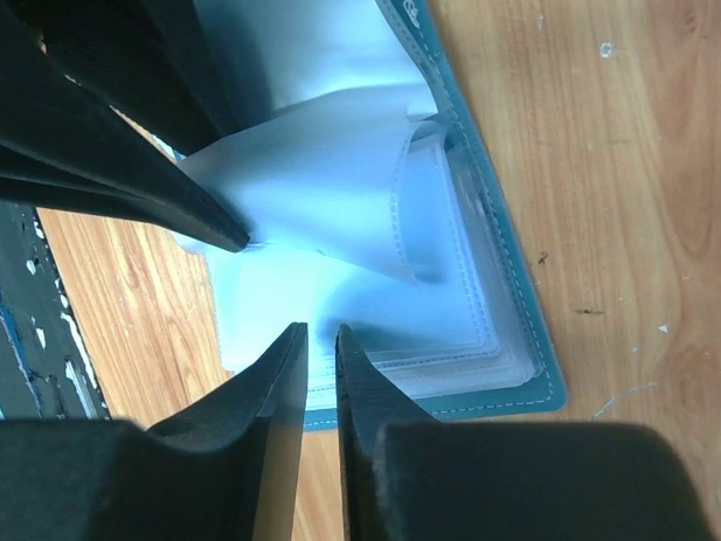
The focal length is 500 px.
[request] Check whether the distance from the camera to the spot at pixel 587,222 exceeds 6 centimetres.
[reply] yep
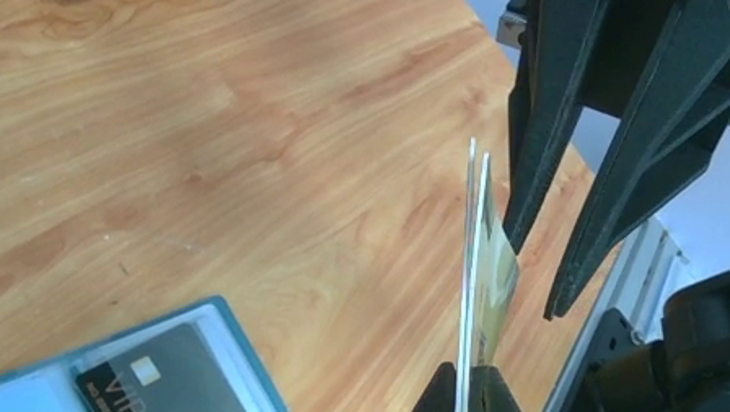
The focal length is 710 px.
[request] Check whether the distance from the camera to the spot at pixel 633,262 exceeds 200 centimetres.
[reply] nope
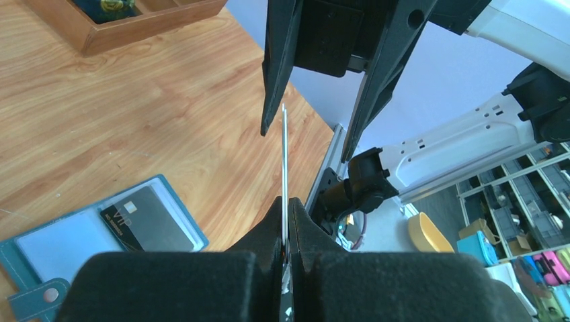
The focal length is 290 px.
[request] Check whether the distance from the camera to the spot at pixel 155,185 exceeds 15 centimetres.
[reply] yep
